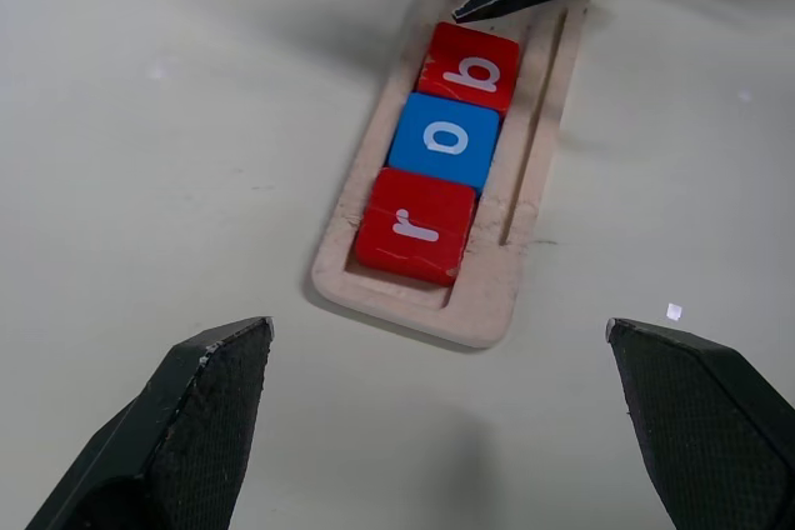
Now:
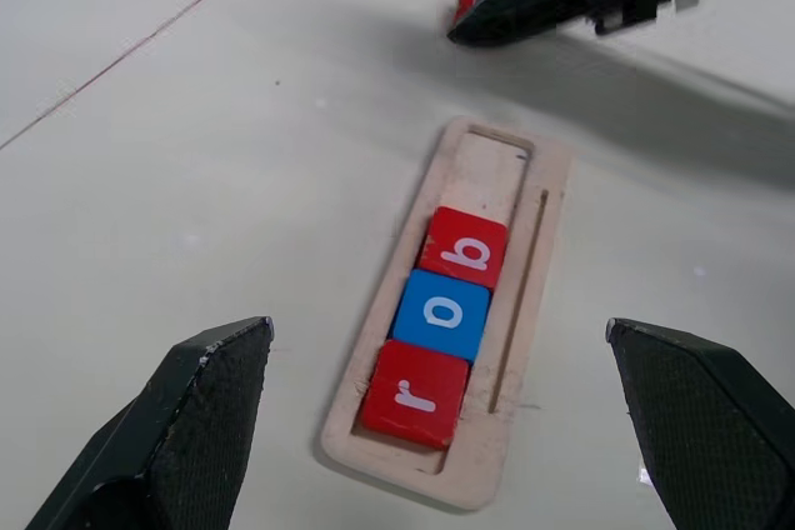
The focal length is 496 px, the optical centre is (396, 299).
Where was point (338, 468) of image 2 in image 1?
[331, 304]
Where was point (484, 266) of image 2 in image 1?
[493, 88]
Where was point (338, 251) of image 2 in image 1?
[324, 78]
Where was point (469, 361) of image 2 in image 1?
[476, 190]
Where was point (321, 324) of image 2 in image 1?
[308, 156]
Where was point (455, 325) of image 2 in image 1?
[460, 151]
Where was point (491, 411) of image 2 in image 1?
[502, 244]
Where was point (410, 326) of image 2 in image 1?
[409, 153]
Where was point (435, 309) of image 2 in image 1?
[437, 134]
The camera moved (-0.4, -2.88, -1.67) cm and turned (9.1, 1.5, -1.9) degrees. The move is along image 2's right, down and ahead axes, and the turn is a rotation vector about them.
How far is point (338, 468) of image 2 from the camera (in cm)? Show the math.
In image 1: (331, 304)
Lens distortion: small
Corrected for the turn = (331, 304) rotated by (-9.1, -1.5, 1.9) degrees = (315, 381)
Shift in y = 381 − 468 = -87 px
Pixels from centre = 381 − 299 = 82 px
Depth = (focal length × move down − pixels from centre × move ahead) ÷ shift = (496 × (-2.88) − 82 × (-1.67)) ÷ (-87) = (-1428.48 − (-136.94)) ÷ (-87) = -1291.54 ÷ (-87) = 14.8 cm
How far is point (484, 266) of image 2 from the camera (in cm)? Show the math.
In image 1: (493, 88)
Lens distortion: small
Corrected for the turn = (493, 88) rotated by (-9.1, -1.5, 1.9) degrees = (480, 179)
Shift in y = 179 − 266 = -87 px
Pixels from centre = 179 − 299 = -120 px
Depth = (focal length × move down − pixels from centre × move ahead) ÷ shift = (496 × (-2.88) − (-120) × (-1.67)) ÷ (-87) = (-1428.48 − 200.4) ÷ (-87) = -1628.88 ÷ (-87) = 18.7 cm
